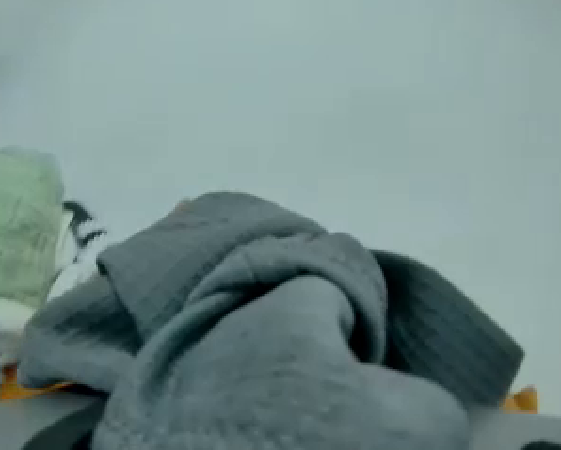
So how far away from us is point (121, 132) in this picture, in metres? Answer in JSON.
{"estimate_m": 0.621}
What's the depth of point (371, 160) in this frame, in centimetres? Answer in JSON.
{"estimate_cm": 55.5}
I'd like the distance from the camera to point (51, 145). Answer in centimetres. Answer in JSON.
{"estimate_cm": 63.5}
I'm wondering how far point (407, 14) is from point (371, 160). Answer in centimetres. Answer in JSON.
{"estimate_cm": 48.8}
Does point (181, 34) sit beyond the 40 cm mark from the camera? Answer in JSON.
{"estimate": true}
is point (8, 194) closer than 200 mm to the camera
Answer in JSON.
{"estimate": false}
